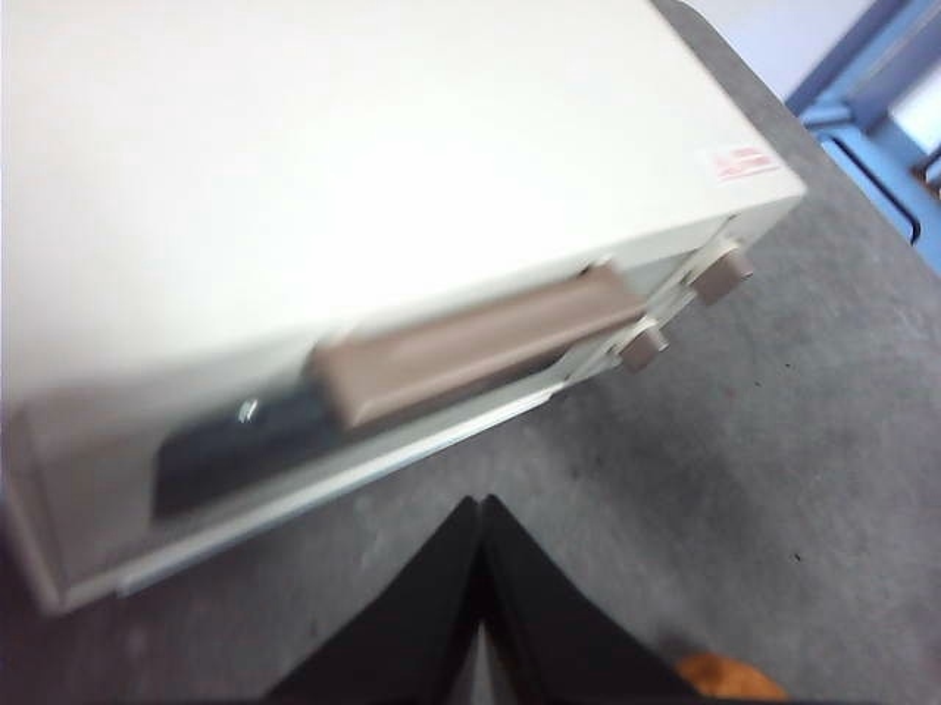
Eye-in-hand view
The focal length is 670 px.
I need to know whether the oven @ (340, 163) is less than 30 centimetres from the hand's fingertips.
Yes.
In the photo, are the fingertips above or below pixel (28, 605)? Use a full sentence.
The fingertips appear above pixel (28, 605) in the photo.
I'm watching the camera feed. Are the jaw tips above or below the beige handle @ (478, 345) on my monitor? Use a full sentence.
In the picture, the jaw tips are below the beige handle @ (478, 345).
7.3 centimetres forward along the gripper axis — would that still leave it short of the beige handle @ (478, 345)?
Yes.
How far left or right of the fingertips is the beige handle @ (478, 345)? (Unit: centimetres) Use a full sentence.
With respect to the gripper tips, the lateral displacement of the beige handle @ (478, 345) is 0.2 centimetres to the left.
